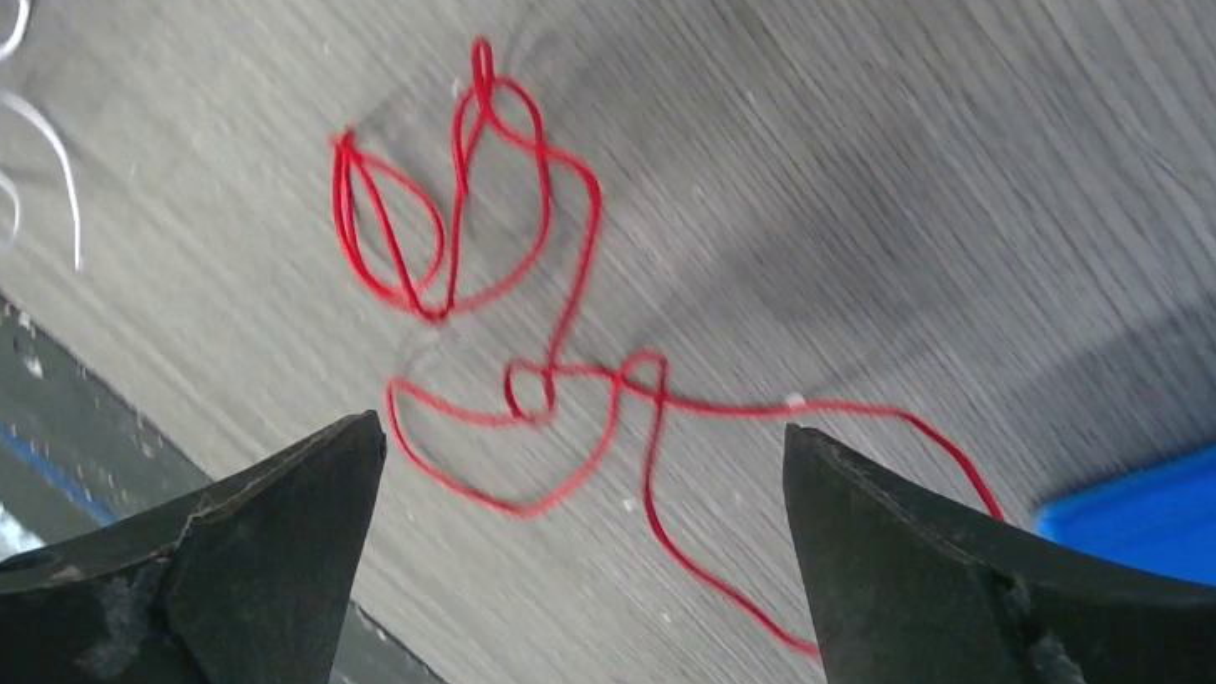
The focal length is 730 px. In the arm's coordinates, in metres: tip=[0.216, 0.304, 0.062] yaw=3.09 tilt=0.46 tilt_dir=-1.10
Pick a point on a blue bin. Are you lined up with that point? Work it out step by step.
Blue bin: pixel (1191, 520)
Spot straight below the gripper: (625, 336)
Error right in the image ≈ 0.131 m
Error up in the image ≈ -0.019 m
Image right, in the arm's axes = (cos(yaw), sin(yaw)) = (cos(3.09), sin(3.09)) = (-0.999, 0.052)
Image up, in the arm's axes = (-sin(yaw), cos(yaw)) = (-0.052, -0.999)
Move = error right × image right + error up × image up = 0.131 × (-0.999, 0.052) + (-0.019) × (-0.052, -0.999) = (-0.130, 0.026) m
Target = tip + move = (0.216, 0.304) + (-0.130, 0.026) = (0.086, 0.330) m
Distance to move = √((-0.130)² + 0.026²) = 0.133 m
Lined up (within 0.02 m)? 0.133 ≥ 0.02, so no
